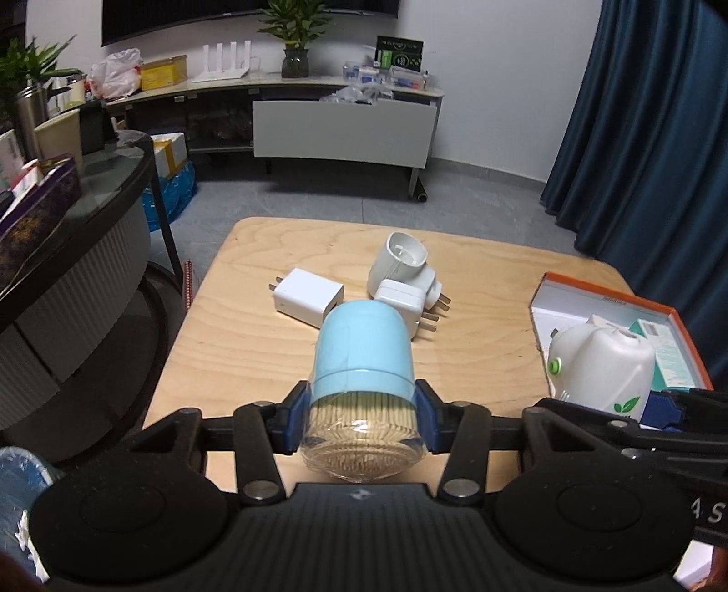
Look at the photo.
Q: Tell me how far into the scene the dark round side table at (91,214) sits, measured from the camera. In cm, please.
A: Roughly 29 cm from the viewpoint.
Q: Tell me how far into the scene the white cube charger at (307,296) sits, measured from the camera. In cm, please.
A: Roughly 28 cm from the viewpoint.
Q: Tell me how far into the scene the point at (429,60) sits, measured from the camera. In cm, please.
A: Roughly 115 cm from the viewpoint.
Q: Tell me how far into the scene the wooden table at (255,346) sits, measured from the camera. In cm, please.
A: Roughly 27 cm from the viewpoint.
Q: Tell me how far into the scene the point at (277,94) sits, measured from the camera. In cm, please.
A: Roughly 98 cm from the viewpoint.
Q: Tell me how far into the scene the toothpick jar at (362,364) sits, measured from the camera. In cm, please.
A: Roughly 13 cm from the viewpoint.
